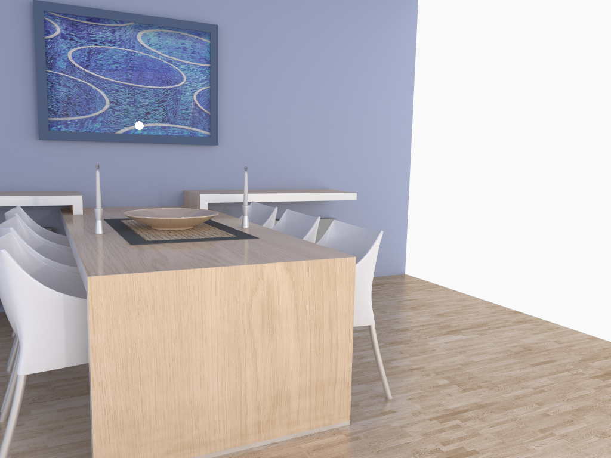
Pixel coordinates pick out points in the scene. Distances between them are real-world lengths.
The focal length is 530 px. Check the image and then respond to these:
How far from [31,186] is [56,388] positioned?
67.3 inches

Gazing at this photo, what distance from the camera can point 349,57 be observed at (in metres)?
4.63

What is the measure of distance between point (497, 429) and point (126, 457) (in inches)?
58.1

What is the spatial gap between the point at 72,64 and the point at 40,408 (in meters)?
2.35

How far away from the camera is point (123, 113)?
12.5 ft

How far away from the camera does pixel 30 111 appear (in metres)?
3.59

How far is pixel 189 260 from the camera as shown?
198 cm

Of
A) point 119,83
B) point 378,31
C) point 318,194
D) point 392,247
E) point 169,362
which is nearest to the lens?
point 169,362

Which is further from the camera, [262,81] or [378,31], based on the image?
[378,31]

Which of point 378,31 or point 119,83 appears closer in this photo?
point 119,83

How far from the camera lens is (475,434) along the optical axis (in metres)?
2.17

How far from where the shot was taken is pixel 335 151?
4.69 m

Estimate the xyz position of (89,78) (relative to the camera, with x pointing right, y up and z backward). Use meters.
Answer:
(-1.50, 1.04, -3.67)

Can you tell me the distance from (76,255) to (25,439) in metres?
0.73

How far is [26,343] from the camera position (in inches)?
69.8

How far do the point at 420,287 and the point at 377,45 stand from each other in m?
2.20

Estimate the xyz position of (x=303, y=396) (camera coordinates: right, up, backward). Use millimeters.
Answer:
(-8, -665, -2102)

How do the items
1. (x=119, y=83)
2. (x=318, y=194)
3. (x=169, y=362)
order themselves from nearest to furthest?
(x=169, y=362), (x=119, y=83), (x=318, y=194)

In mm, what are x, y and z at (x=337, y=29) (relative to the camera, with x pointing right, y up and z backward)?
(274, 1714, -4543)

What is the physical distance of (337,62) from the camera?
458cm

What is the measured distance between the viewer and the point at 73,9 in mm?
3567

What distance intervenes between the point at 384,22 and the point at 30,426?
4.14 meters

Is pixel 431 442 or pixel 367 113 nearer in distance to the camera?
pixel 431 442
